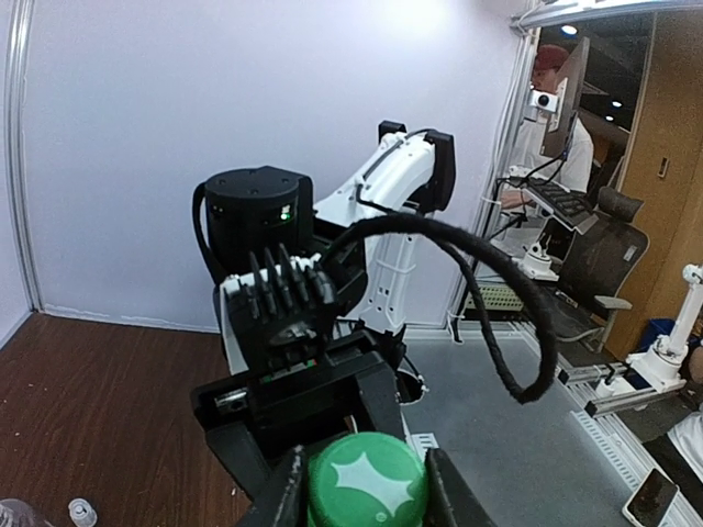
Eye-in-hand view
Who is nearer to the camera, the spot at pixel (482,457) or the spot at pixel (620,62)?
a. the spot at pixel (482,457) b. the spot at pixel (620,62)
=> a
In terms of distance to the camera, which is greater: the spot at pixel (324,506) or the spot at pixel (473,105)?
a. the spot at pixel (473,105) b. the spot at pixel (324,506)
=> a
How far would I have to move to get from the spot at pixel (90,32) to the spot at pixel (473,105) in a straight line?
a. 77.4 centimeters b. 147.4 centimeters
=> a
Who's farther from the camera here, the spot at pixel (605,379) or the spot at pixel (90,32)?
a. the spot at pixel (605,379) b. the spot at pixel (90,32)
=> a
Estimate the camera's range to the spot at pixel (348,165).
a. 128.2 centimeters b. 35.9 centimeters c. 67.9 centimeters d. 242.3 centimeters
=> c
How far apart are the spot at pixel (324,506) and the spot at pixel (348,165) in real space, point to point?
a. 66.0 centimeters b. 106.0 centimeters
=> a
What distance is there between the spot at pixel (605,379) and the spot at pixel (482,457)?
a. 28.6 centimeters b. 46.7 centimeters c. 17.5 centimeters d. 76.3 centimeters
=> b
